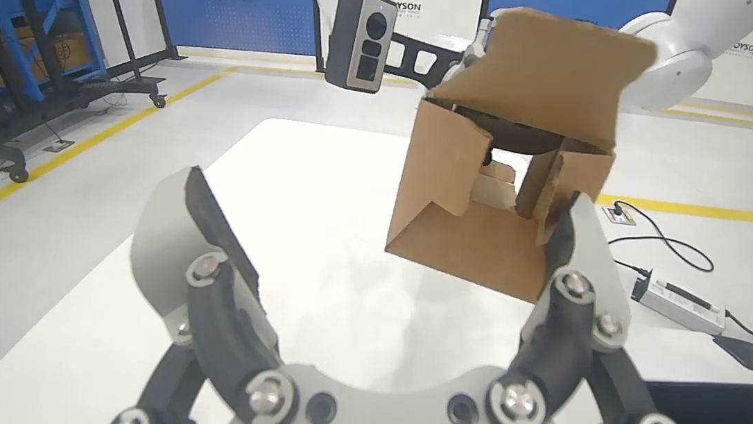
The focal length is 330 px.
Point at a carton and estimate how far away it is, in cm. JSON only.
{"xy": [551, 75], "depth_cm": 9.2}
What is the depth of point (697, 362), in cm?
59.4
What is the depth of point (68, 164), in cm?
161.1
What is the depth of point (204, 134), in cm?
197.9
